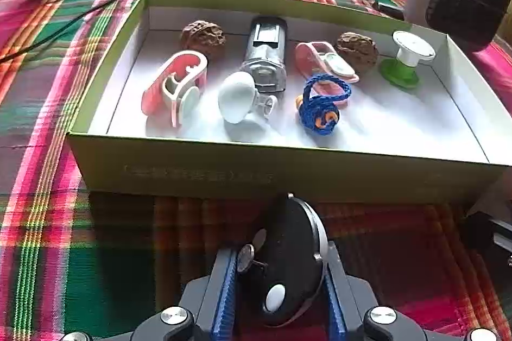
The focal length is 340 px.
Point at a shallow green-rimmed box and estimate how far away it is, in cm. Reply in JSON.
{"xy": [444, 141], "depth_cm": 20.1}
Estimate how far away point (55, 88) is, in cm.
17.0
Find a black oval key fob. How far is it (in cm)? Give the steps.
Location: (281, 266)
Endpoints: (256, 309), (313, 210)
Span in the image = sqrt((313 - 256)**2 + (309 - 210)**2) = 114 px
Physical span ~ 3.7 cm
Depth = focal length * physical span / span in the image = 340 * 3.7 / 114 = 11.0 cm
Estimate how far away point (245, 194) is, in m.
0.140
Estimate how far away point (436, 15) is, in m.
0.282
